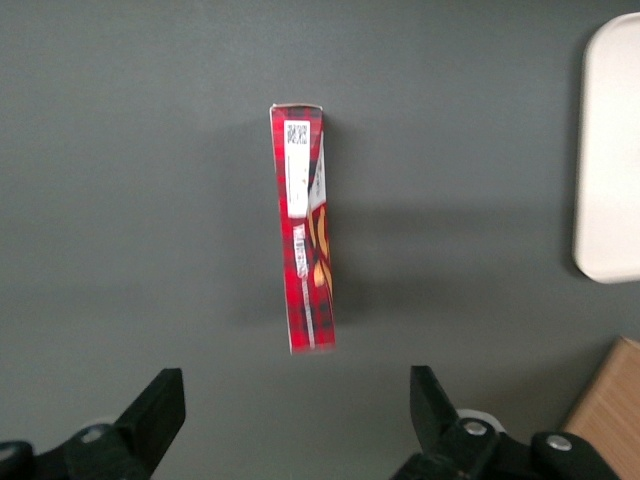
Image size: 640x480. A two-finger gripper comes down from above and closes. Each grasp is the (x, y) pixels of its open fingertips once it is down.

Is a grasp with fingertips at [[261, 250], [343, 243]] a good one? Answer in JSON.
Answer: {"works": true}

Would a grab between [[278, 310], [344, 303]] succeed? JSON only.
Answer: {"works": false, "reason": "off_balance"}

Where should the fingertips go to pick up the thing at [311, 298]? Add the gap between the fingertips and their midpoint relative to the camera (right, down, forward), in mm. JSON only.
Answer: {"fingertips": [[272, 233], [327, 230]], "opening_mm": 49, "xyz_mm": [-20, -12, 347]}

